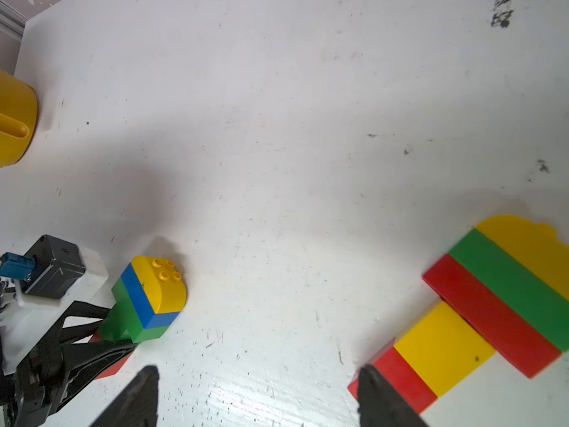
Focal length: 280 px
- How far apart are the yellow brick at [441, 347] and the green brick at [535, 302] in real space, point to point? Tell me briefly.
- Around 4.9 centimeters, point to point.
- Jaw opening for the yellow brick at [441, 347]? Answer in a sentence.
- That'd be about 3.8 centimeters.
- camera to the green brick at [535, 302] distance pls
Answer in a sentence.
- The green brick at [535, 302] sits about 14.1 centimeters away.
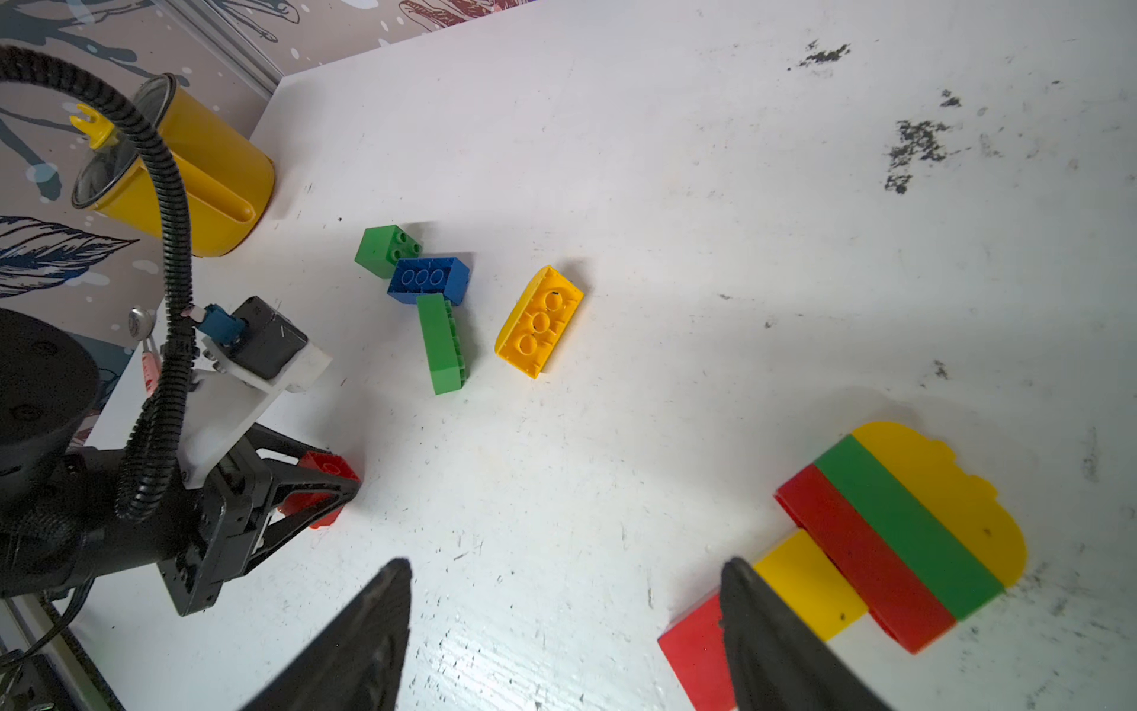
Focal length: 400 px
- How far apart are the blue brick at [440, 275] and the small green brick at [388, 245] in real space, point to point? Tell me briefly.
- Around 5.9 centimeters, point to point.
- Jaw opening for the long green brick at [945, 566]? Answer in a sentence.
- That'd be about 1.9 centimeters.
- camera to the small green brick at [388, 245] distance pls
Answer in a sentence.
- The small green brick at [388, 245] sits about 34.2 centimeters away.
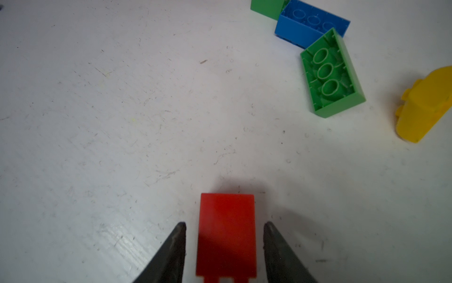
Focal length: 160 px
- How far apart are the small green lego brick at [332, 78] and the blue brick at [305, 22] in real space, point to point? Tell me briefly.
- Around 7.0 centimeters, point to point.
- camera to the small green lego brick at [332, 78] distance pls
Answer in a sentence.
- The small green lego brick at [332, 78] sits about 13.4 centimeters away.
